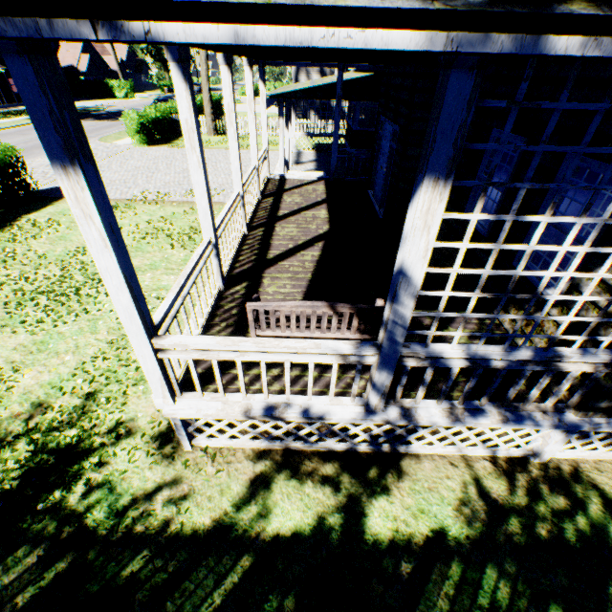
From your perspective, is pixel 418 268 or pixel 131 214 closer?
pixel 418 268

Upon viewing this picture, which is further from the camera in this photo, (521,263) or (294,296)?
(294,296)

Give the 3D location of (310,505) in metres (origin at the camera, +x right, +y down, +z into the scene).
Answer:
(0.05, 2.49, 3.82)

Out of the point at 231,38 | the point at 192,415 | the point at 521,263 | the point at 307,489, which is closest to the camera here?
the point at 231,38

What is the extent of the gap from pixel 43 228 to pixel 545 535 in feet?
46.0

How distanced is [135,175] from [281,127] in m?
8.23

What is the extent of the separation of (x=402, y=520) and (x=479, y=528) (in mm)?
920

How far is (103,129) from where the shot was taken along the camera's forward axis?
2520 centimetres

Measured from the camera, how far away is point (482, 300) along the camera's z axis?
18.6 feet

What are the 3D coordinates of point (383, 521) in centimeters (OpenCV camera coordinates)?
(94, 261, 370)

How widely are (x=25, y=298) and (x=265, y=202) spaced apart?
21.3ft

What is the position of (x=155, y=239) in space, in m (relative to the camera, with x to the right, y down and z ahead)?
(-4.68, -2.07, 9.52)

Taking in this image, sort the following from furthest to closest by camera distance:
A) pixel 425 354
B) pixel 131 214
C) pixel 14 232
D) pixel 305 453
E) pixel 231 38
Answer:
pixel 131 214, pixel 14 232, pixel 305 453, pixel 425 354, pixel 231 38

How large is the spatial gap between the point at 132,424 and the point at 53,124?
13.5 feet

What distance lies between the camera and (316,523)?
3.67 meters

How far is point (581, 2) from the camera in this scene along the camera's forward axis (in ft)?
3.88

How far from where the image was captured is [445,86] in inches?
70.2

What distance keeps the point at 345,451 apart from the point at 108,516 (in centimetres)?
302

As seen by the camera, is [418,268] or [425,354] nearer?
[418,268]

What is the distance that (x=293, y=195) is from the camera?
399 inches

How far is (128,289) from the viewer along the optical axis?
2660 mm

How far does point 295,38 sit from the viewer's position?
125cm

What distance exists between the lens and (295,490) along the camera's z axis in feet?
13.0
